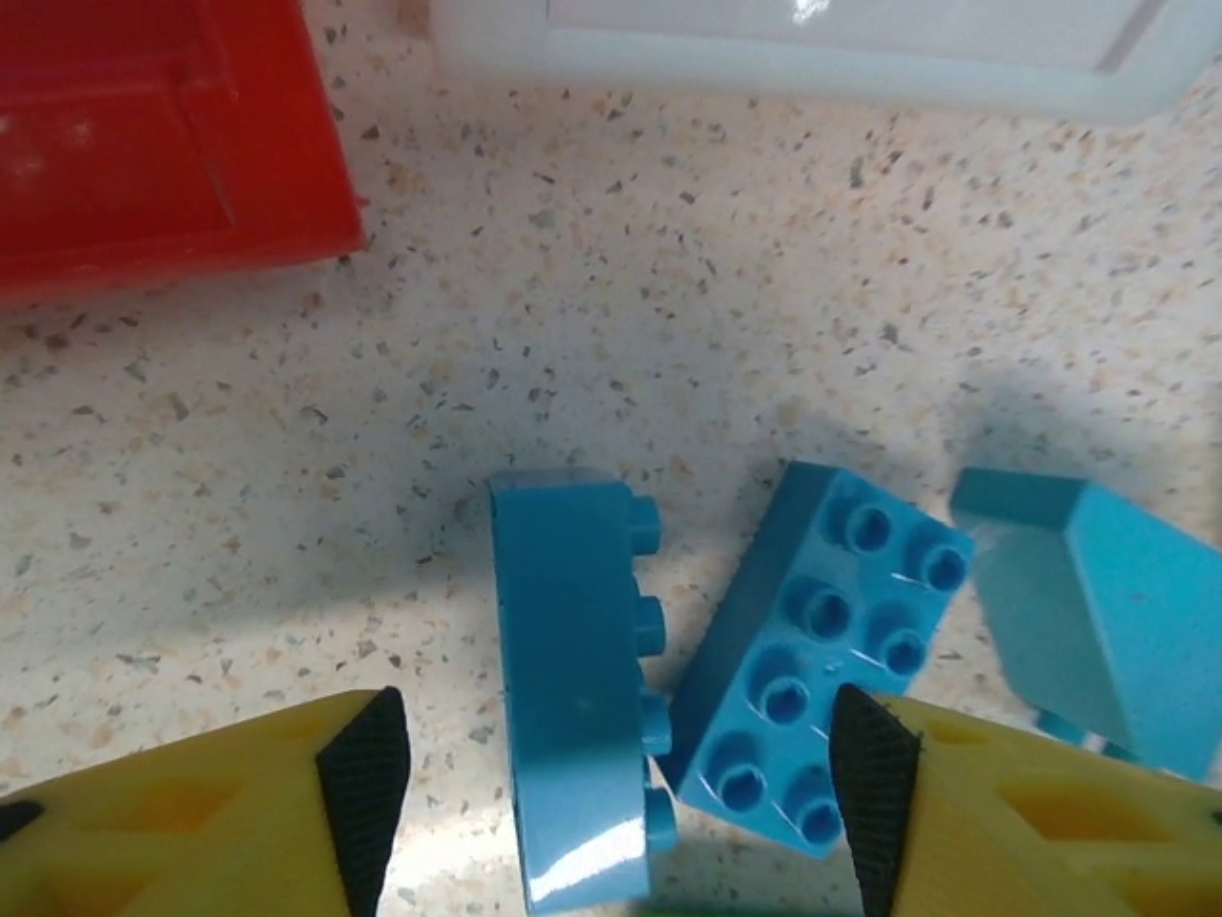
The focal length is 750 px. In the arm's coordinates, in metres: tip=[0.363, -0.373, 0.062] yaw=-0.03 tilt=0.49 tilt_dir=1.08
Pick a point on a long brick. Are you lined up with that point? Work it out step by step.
Long brick: pixel (575, 709)
Spot straight below the gripper: (597, 689)
Error right in the picture ≈ -0.004 m
Error up in the picture ≈ -0.003 m
Picture right, in the arm's axes = (cos(yaw), sin(yaw)) = (cos(-0.03), sin(-0.03)) = (1.000, -0.030)
Picture up, in the arm's axes = (-sin(yaw), cos(yaw)) = (0.030, 1.000)
Move = error right * picture right + error up * picture up = -0.004 * (1.000, -0.030) + (-0.003) * (0.030, 1.000) = (-0.004, -0.003) m
Goal = tip + move = (0.363, -0.373) + (-0.004, -0.003) = (0.359, -0.376) m
Distance to move = sqrt((-0.004)^2 + (-0.003)^2) = 0.005 m
Lined up (within 0.02 m)? 0.005 < 0.02, so yes
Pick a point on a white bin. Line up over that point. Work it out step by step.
White bin: pixel (821, 46)
Spot straight below the gripper: (597, 689)
Error right in the picture ≈ 0.032 m
Error up in the picture ≈ 0.094 m
Picture right, in the arm's axes = (cos(yaw), sin(yaw)) = (cos(-0.03), sin(-0.03)) = (1.000, -0.030)
Picture up, in the arm's axes = (-sin(yaw), cos(yaw)) = (0.030, 1.000)
Move = error right * picture right + error up * picture up = 0.032 * (1.000, -0.030) + 0.094 * (0.030, 1.000) = (0.035, 0.093) m
Goal = tip + move = (0.363, -0.373) + (0.035, 0.093) = (0.398, -0.280) m
Distance to move = sqrt(0.035^2 + 0.093^2) = 0.099 m
Lined up to begin with (within 0.02 m)? 0.099 >= 0.02, so no
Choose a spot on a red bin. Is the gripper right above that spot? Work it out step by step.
Red bin: pixel (155, 134)
Spot straight below the gripper: (597, 689)
Error right in the picture ≈ -0.054 m
Error up in the picture ≈ 0.071 m
Picture right, in the arm's axes = (cos(yaw), sin(yaw)) = (cos(-0.03), sin(-0.03)) = (1.000, -0.030)
Picture up, in the arm's axes = (-sin(yaw), cos(yaw)) = (0.030, 1.000)
Move = error right * picture right + error up * picture up = -0.054 * (1.000, -0.030) + 0.071 * (0.030, 1.000) = (-0.052, 0.073) m
Goal = tip + move = (0.363, -0.373) + (-0.052, 0.073) = (0.311, -0.300) m
Distance to move = sqrt((-0.052)^2 + 0.073^2) = 0.090 m
Lined up (within 0.02 m)? 0.090 >= 0.02, so no
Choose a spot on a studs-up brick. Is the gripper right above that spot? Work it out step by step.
Studs-up brick: pixel (821, 660)
Spot straight below the gripper: (597, 689)
Error right in the picture ≈ 0.042 m
Error up in the picture ≈ -0.002 m
Picture right, in the arm's axes = (cos(yaw), sin(yaw)) = (cos(-0.03), sin(-0.03)) = (1.000, -0.030)
Picture up, in the arm's axes = (-sin(yaw), cos(yaw)) = (0.030, 1.000)
Move = error right * picture right + error up * picture up = 0.042 * (1.000, -0.030) + (-0.002) * (0.030, 1.000) = (0.042, -0.003) m
Goal = tip + move = (0.363, -0.373) + (0.042, -0.003) = (0.405, -0.376) m
Distance to move = sqrt(0.042^2 + (-0.003)^2) = 0.042 m
Lined up (within 0.02 m)? 0.042 >= 0.02, so no
